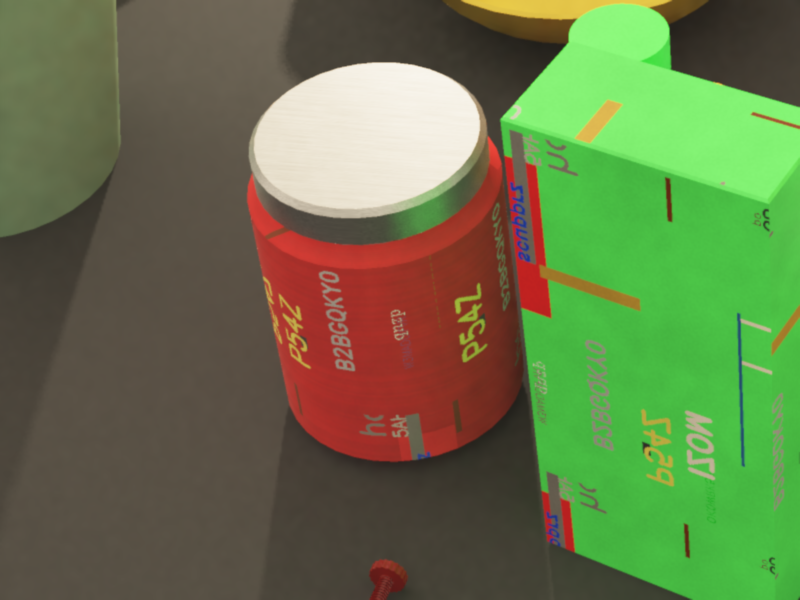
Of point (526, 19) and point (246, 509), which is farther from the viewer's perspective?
point (526, 19)

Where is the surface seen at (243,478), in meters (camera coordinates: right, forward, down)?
(-0.052, 0.831, 0.060)

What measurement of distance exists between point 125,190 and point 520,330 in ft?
0.576

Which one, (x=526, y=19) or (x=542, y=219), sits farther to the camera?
(x=526, y=19)

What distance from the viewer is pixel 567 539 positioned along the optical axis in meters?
0.788

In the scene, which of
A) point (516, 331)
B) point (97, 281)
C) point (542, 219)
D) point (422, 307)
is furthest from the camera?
point (97, 281)

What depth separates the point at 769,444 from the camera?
2.300 feet

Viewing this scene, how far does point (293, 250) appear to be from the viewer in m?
0.770

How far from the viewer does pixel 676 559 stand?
0.762 m

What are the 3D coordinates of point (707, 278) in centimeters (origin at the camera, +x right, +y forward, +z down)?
(8.3, 67.0, -0.6)

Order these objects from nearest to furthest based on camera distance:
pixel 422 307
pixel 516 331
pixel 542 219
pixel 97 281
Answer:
pixel 542 219
pixel 422 307
pixel 516 331
pixel 97 281

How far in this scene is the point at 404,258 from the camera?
76.1 centimetres

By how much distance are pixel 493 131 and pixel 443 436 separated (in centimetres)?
17.3

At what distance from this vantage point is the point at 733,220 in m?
0.650

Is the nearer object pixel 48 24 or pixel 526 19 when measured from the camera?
pixel 48 24

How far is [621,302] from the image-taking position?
69.7 cm

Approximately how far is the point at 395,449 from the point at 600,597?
0.088m

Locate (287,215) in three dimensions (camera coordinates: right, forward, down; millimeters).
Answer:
(-35, 764, -26)

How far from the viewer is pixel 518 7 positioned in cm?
99.7

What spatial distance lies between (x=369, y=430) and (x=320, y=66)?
225 millimetres

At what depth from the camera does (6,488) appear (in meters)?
0.840

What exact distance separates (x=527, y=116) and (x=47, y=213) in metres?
0.311

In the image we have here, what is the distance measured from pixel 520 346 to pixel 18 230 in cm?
21.4
